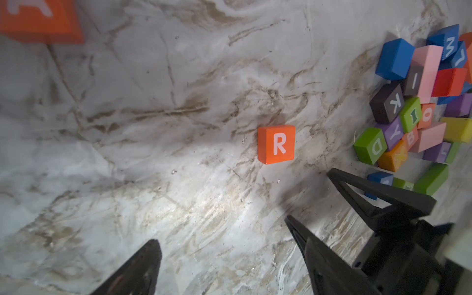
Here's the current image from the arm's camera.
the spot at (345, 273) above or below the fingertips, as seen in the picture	below
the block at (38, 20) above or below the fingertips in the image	above
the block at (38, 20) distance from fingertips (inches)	6
